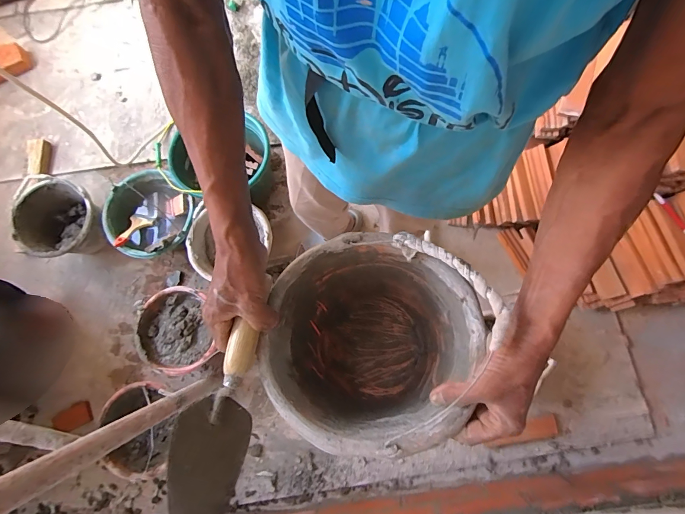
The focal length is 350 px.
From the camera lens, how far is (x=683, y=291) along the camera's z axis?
957 millimetres

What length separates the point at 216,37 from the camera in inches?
13.08

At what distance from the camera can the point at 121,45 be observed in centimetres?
145.7

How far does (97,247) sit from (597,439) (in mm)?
1659

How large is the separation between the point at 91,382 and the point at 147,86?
109.1 cm

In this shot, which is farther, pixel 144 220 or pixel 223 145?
pixel 144 220

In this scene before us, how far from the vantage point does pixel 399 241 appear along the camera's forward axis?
40.0 centimetres

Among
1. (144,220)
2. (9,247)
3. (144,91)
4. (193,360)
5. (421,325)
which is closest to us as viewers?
(421,325)

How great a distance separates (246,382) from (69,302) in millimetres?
643

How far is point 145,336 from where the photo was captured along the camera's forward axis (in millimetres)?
999

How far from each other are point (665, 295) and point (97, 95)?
1.954 metres

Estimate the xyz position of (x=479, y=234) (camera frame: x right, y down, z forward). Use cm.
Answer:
(46.2, -7.5, 119.4)

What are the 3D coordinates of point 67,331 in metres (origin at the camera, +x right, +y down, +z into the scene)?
(-0.872, 0.236, 1.121)

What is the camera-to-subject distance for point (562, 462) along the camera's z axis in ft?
3.324

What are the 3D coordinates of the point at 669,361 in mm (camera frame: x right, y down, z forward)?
(1021, 327, 1104)

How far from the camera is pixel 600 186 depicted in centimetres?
30.2

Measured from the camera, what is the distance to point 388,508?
96.9 centimetres

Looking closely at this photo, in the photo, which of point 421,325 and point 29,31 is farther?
point 29,31

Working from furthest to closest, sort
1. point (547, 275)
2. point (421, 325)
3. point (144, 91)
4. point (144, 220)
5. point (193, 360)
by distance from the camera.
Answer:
point (144, 91), point (144, 220), point (193, 360), point (421, 325), point (547, 275)

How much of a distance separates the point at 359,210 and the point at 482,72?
0.989 meters

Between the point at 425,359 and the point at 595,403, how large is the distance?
2.914 feet

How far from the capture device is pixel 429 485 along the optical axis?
1017 millimetres
